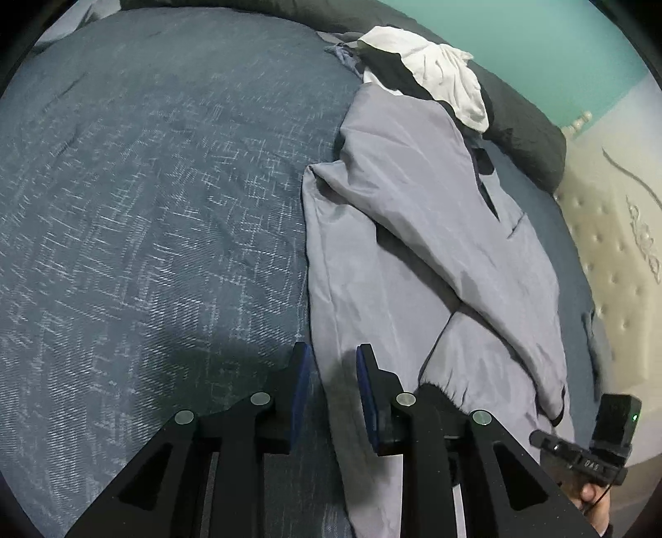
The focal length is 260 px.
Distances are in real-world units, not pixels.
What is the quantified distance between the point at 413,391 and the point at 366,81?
46.4cm

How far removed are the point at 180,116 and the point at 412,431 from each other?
0.253 m

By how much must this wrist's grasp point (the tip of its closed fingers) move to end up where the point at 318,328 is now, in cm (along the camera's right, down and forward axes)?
(-0.6, -1.0, 0.3)

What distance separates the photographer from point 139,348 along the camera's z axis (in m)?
0.092

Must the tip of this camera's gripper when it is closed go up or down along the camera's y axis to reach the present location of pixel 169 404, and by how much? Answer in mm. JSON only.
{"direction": "down", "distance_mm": 21}

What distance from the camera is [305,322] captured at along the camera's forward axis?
5.50 inches

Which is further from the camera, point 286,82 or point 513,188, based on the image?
point 513,188

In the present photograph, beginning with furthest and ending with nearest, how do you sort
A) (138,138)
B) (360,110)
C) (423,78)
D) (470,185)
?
(423,78)
(470,185)
(360,110)
(138,138)

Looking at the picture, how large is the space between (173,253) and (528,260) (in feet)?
1.377

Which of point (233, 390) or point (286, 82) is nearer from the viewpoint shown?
point (233, 390)

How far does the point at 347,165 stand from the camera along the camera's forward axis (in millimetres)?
173

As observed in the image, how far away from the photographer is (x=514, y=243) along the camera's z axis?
0.906 feet

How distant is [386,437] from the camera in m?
0.064

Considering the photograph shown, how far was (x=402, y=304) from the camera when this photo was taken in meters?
0.163

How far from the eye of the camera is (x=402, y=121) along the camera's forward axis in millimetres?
221

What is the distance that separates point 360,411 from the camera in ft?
0.373

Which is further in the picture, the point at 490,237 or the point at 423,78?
the point at 423,78

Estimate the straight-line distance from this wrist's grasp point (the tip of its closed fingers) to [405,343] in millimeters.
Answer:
51

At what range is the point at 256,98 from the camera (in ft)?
0.666

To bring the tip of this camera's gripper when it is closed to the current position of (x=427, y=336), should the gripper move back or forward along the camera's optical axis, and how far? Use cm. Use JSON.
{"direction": "forward", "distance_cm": 3.4}

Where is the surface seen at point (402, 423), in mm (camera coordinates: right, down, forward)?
(22, 44, 69)

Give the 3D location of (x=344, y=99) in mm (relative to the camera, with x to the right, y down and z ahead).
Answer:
(18, -245, 278)

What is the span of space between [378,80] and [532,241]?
0.403 meters

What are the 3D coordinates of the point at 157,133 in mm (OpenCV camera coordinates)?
(-133, -114, 137)

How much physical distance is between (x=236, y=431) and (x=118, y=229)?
126 mm

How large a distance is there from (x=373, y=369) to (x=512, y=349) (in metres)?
0.171

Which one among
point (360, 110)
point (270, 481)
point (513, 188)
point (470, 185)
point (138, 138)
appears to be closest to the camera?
point (270, 481)
